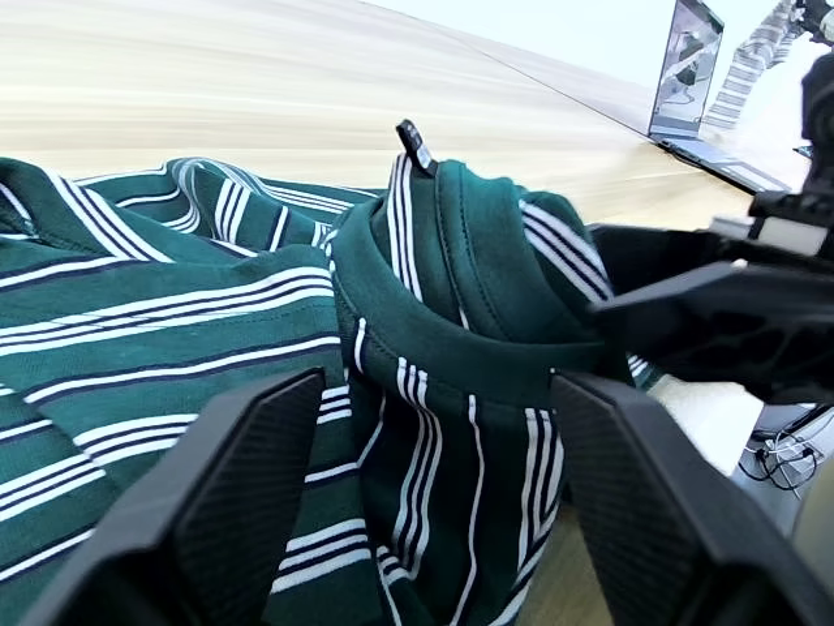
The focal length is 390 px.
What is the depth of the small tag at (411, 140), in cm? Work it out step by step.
Physical size: about 1.9 cm
Opposite edges: (401, 122), (430, 176)
Size in the image = sqrt((430 - 401)^2 + (176 - 122)^2) = 61 px
Distance = focal length * physical size / size in the image = 390 * 1.9 / 61 = 12.1 cm
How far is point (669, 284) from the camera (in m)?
0.113
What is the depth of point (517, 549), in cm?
11.9
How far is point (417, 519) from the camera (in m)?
0.117
